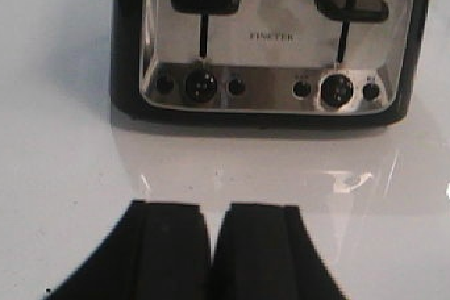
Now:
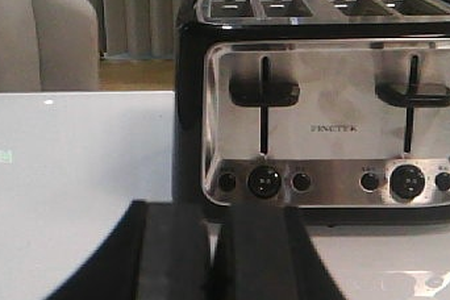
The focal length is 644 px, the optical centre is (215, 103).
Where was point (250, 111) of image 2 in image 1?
[190, 16]
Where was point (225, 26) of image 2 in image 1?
out of view
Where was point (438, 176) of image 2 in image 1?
[366, 87]
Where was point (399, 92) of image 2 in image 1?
[337, 6]
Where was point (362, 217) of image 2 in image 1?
[292, 122]
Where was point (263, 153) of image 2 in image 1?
[202, 57]
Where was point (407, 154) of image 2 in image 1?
[339, 64]
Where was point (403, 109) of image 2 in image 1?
[339, 22]
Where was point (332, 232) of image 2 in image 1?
[262, 134]
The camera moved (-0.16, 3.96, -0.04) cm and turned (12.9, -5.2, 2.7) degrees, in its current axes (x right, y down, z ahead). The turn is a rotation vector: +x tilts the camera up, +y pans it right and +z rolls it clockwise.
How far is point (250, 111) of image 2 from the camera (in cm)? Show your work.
Same point in image 1: (190, 16)
Lens distortion: small
Without the rotation = (190, 16) rotated by (-12.9, 5.2, -2.7) degrees = (248, 162)
Shift in y = 162 - 111 = 51 px
Pixels from centre = 162 - 103 = 59 px
Depth = (focal length × move down - pixels from centre × move ahead) / shift = (644 × 3.96 - 59 × (-0.04)) / 51 = (2550.24 - (-2.36)) / 51 = 2552.6 / 51 = 50.1 cm
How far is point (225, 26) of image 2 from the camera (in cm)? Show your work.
Same point in image 1: out of view, so can't triangulate
Estimated depth ≈ 50.0 cm
